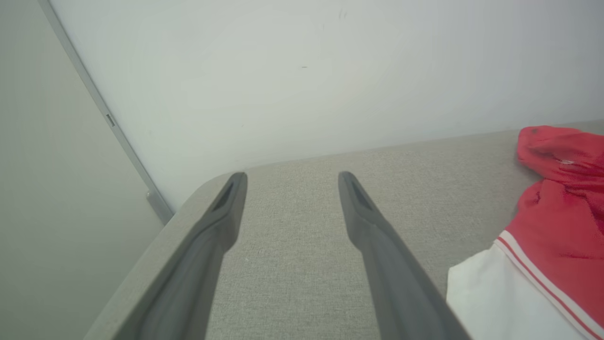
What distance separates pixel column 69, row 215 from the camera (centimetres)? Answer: Approximately 55.0 centimetres
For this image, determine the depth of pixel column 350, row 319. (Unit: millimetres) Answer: Approximately 205 millimetres
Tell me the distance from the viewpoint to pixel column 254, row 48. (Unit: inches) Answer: Approximately 22.7 inches
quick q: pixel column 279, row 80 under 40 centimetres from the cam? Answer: No
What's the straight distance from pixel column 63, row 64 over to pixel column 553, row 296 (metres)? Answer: Approximately 0.990 metres
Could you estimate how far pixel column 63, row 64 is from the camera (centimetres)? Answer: Approximately 57.3 centimetres
